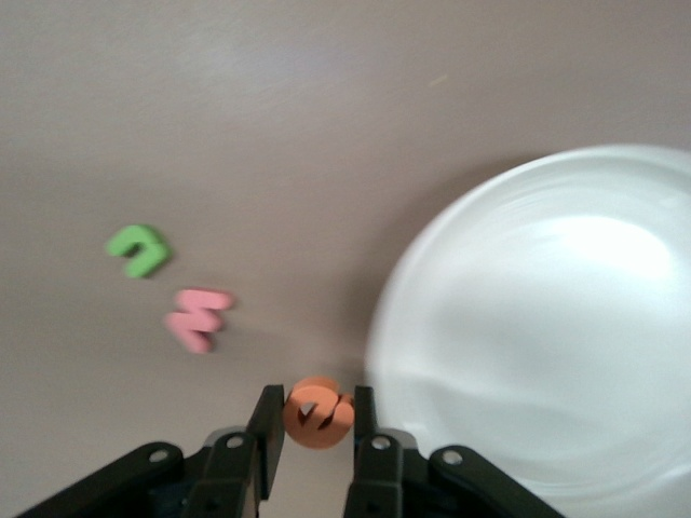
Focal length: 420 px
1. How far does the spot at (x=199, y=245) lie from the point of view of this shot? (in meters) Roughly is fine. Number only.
0.22
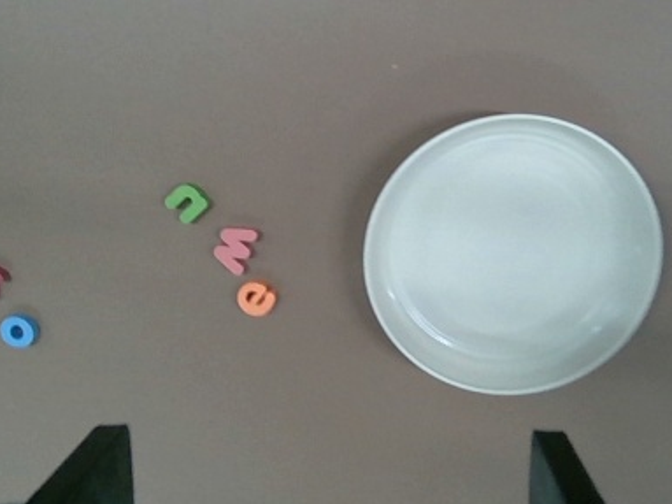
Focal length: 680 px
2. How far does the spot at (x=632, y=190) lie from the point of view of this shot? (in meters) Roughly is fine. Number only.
0.43
